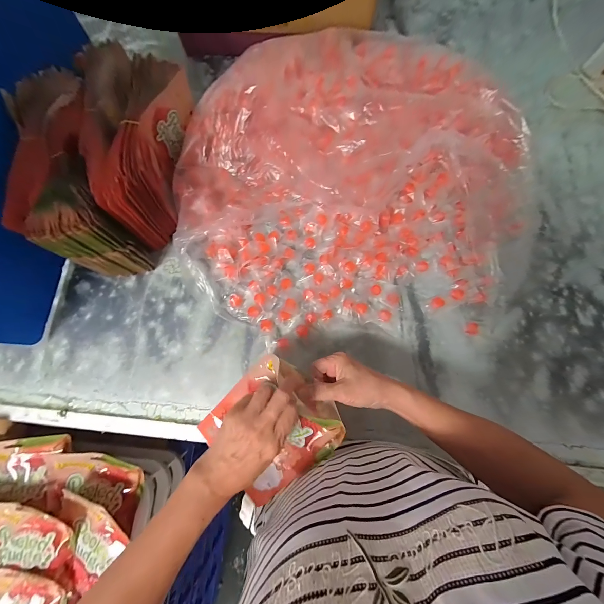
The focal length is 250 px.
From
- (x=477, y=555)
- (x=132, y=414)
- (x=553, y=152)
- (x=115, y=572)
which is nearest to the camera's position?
(x=477, y=555)

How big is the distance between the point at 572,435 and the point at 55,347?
0.897 metres

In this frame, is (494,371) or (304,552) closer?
(304,552)

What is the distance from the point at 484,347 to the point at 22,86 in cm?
84.6

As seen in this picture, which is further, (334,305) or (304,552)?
(334,305)

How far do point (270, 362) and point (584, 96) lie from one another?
35.24 inches

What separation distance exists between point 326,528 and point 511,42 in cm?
100.7

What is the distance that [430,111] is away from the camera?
47.1 cm

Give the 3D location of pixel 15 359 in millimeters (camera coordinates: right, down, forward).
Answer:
(-520, 104, 460)

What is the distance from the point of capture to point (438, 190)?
487 mm

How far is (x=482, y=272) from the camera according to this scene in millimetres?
454

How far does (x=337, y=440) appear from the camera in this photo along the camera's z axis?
0.320 metres

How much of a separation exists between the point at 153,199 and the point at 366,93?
42.6cm

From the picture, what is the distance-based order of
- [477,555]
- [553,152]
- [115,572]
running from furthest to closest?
[553,152]
[115,572]
[477,555]

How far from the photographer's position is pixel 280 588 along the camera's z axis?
18.0 centimetres

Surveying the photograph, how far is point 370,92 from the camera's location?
467mm

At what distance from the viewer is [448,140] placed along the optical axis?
41.9 centimetres

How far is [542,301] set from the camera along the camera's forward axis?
0.458 metres

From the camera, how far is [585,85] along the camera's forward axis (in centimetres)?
56.2

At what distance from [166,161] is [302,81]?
287 mm

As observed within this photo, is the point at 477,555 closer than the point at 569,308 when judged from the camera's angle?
Yes

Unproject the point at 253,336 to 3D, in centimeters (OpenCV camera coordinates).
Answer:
(-8.8, 6.2, 45.7)

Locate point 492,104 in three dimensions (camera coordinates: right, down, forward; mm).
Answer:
(330, -343, 440)
